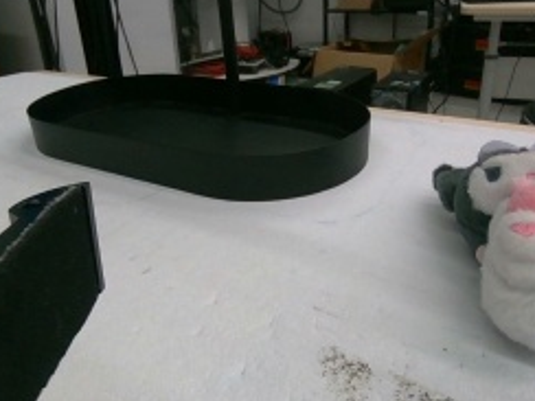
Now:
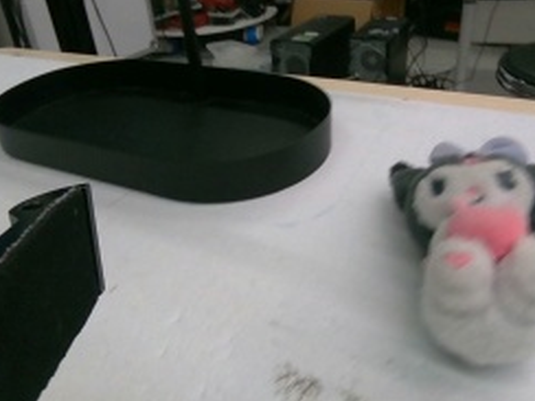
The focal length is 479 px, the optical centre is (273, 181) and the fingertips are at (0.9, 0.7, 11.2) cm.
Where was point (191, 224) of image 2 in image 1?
[227, 218]
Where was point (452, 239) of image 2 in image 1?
[517, 213]
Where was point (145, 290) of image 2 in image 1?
[180, 273]
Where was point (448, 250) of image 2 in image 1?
[514, 222]
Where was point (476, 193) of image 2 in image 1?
out of view
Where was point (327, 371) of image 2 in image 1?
[377, 356]
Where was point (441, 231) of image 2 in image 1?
[502, 210]
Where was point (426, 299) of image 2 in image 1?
[487, 280]
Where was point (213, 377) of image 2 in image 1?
[254, 357]
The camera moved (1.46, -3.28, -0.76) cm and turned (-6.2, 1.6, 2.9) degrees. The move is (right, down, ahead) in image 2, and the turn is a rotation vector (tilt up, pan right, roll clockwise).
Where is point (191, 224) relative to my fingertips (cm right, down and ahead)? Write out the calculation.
Match in image 1: (227, 218)
Lens distortion: small
Corrected for the turn = (227, 218) rotated by (6.2, -1.6, -2.9) degrees = (214, 169)
Disparity in y = 169 - 224 = -55 px
Pixels from centre = 169 - 181 = -12 px
Depth = (focal length * move down - pixels from centre * move ahead) / disparity = (479 * (-3.28) - (-12) * (-0.76)) / (-55) = (-1571.12 - 9.12) / (-55) = -1580.24 / (-55) = 28.7 cm
Right of the camera = (x - centre x) * depth / focal length = (191 - 273) * 28.7 / 479 = -4.9 cm
Down from the camera = (y - centre y) * depth / focal length = (224 - 181) * 28.7 / 479 = 2.6 cm
From the fingertips = (right, down, depth) - fingertips = (-4.9, 2.6, 28.7) - (0.9, 0.7, 11.2) = (-5.8, 1.9, 17.5) cm
Would the fingertips close on that exact spot? no
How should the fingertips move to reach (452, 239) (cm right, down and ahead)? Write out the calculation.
Match in image 1: (517, 213)
Lens distortion: small
Corrected for the turn = (517, 213) rotated by (6.2, -1.6, -2.9) degrees = (500, 149)
Disparity in y = 149 - 239 = -90 px
Pixels from centre = 149 - 181 = -32 px
Depth = (focal length * move down - pixels from centre * move ahead) / disparity = (479 * (-3.28) - (-32) * (-0.76)) / (-90) = (-1571.12 - 24.32) / (-90) = -1595.44 / (-90) = 17.7 cm
Right of the camera = (x - centre x) * depth / focal length = (452 - 273) * 17.7 / 479 = 6.6 cm
Down from the camera = (y - centre y) * depth / focal length = (239 - 181) * 17.7 / 479 = 2.1 cm
From the fingertips = (right, down, depth) - fingertips = (6.6, 2.1, 17.7) - (0.9, 0.7, 11.2) = (5.7, 1.4, 6.5) cm
Would the fingertips close on that exact spot? no
